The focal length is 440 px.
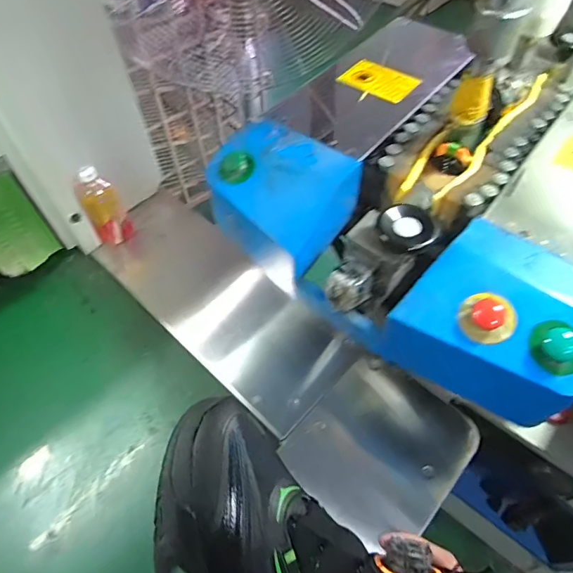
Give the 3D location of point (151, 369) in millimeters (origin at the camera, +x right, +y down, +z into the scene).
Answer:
(-261, 160, 842)

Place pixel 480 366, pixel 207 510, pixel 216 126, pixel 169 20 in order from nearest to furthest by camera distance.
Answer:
pixel 207 510 → pixel 480 366 → pixel 169 20 → pixel 216 126

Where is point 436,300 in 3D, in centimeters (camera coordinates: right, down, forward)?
(17.8, 1.6, 51.9)

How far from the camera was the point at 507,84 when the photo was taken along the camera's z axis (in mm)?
679

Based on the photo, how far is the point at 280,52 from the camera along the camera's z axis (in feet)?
3.892

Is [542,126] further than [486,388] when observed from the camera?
Yes

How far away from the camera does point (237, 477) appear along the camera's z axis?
285 mm

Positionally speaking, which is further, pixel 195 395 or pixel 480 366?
pixel 195 395

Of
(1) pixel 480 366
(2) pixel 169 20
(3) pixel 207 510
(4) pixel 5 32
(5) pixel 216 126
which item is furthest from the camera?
(5) pixel 216 126

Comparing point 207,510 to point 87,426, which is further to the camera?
point 87,426

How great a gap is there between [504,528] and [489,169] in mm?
922

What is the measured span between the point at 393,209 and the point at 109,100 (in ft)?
1.975

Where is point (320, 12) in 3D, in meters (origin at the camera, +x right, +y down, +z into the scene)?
(0.082, -0.666, 1.051)

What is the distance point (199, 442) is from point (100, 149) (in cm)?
73.7

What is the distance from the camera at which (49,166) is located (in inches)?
30.89

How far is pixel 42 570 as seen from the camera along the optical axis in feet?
2.089

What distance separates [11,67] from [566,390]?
0.863 meters

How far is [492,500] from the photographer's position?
1109 millimetres

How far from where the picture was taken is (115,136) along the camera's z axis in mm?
853

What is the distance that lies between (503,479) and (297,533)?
1.052 meters

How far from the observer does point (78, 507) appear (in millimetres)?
678

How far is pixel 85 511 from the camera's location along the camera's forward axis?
67.8 cm

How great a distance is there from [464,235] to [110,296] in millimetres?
699
